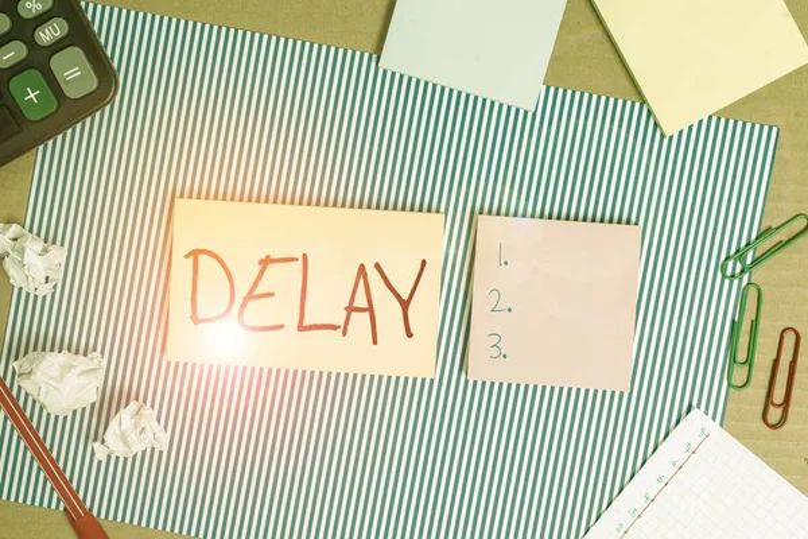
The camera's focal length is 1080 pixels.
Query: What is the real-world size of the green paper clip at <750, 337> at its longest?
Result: 2.0 in.
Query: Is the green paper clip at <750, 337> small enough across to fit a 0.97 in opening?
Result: Yes.
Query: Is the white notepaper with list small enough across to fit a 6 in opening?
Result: Yes.
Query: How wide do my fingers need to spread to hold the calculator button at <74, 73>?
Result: 0.6 in.
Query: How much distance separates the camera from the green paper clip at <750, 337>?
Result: 20.2 in.
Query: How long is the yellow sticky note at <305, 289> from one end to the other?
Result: 4.9 in.
